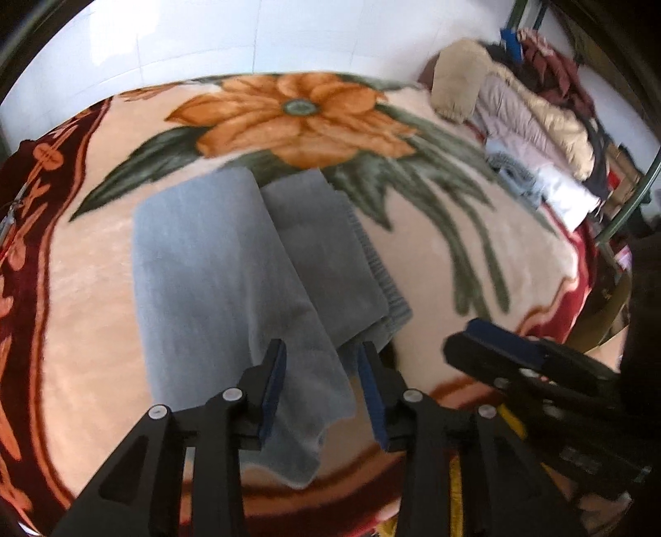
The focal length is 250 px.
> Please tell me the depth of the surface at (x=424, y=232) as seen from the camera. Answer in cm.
25.2 centimetres
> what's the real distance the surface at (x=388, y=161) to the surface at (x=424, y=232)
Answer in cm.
14.1 centimetres
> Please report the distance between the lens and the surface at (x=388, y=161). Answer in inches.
12.8 inches
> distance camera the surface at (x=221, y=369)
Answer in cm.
12.8 centimetres
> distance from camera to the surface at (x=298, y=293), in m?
0.150 metres
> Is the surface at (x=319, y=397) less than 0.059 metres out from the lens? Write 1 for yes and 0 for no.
0
